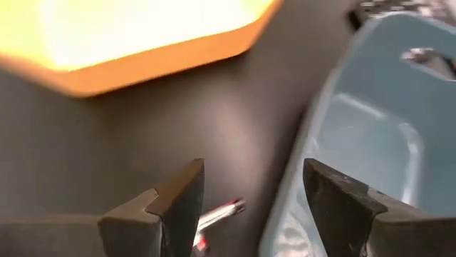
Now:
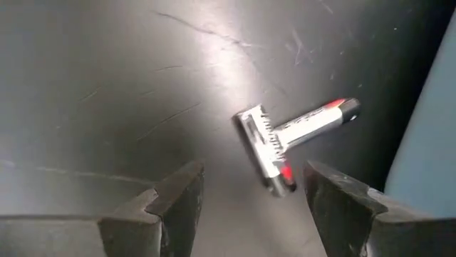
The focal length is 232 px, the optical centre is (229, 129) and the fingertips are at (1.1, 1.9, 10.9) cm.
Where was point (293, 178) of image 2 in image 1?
[208, 244]
